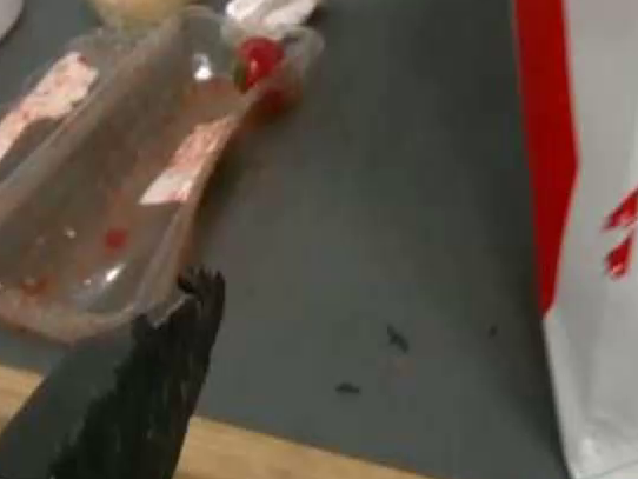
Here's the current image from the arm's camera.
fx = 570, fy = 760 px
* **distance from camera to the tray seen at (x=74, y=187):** 32.6 centimetres
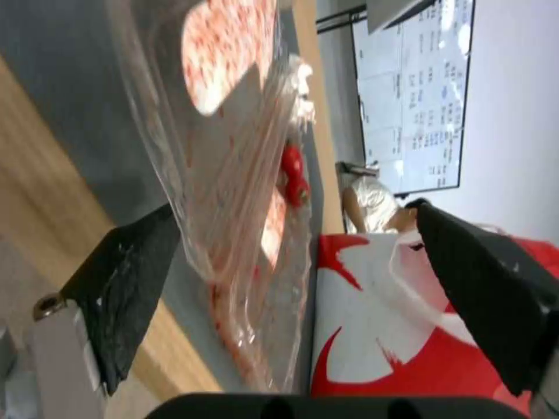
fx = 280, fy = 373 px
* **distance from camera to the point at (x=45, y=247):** 8.6 centimetres
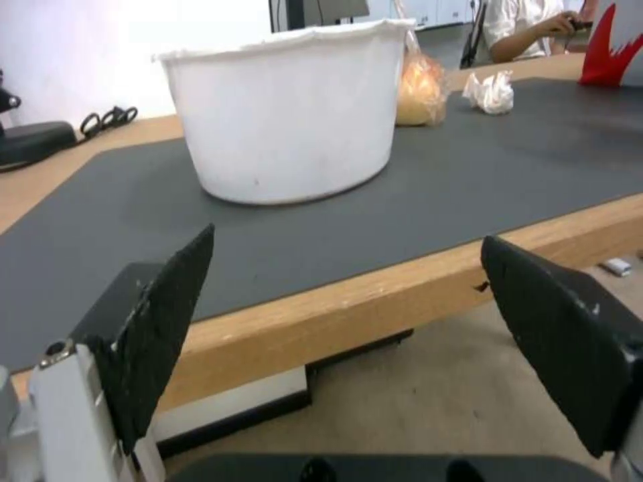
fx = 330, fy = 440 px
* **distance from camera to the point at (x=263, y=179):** 24.0 centimetres
